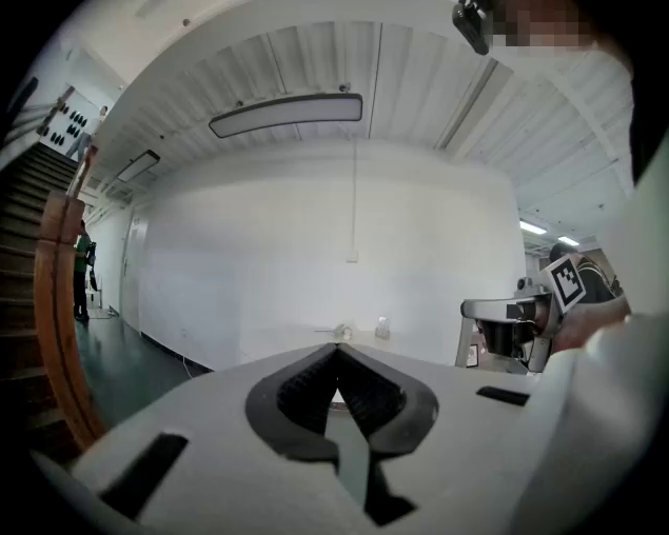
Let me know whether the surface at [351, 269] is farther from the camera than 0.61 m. yes
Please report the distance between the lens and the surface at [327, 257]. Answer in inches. 50.9 in
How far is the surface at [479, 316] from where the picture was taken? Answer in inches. 6.7 in
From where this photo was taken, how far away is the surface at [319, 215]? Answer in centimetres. 133.8 cm
